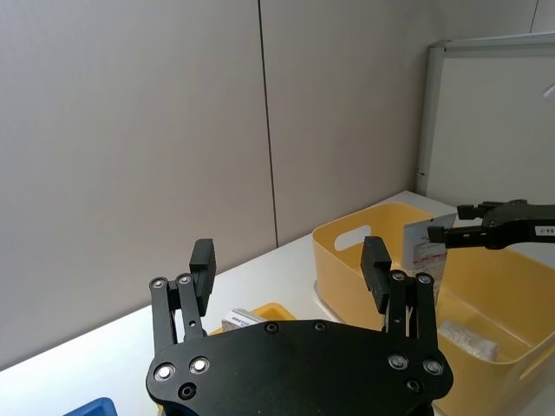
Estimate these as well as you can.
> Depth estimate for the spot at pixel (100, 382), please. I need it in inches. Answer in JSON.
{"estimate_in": 17.4}
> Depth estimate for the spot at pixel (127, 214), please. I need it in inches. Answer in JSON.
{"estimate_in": 19.5}
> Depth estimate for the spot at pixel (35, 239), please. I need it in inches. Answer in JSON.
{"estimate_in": 16.8}
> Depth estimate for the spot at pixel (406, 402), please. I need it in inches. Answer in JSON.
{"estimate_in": 4.2}
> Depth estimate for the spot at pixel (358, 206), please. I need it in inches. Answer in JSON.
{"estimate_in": 34.9}
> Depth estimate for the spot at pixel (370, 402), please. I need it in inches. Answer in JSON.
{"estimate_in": 4.2}
